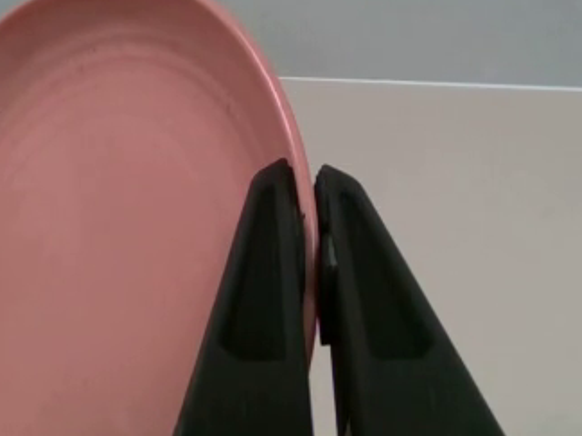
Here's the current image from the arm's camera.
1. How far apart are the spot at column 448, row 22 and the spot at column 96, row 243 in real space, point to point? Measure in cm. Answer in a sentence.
Measured in 3D, the distance from the spot at column 448, row 22 to the spot at column 96, row 243 is 62.3 cm.
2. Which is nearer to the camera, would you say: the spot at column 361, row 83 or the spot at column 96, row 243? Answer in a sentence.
Depth-wise, of the spot at column 361, row 83 and the spot at column 96, row 243, the nearer is the spot at column 96, row 243.
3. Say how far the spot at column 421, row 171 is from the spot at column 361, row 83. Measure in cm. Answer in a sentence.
A straight line from the spot at column 421, row 171 to the spot at column 361, row 83 would be 21.8 cm long.
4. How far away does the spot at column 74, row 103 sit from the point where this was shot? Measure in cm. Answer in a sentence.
The estimated depth of the spot at column 74, row 103 from the camera is 16.7 cm.
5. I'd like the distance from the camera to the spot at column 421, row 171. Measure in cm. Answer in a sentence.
The spot at column 421, row 171 has a depth from the camera of 58.9 cm.
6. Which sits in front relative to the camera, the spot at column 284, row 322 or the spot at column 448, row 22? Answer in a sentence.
Depth-wise, of the spot at column 284, row 322 and the spot at column 448, row 22, the nearer is the spot at column 284, row 322.
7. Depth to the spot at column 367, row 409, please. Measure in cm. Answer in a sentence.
The spot at column 367, row 409 is at a depth of 7.3 cm.
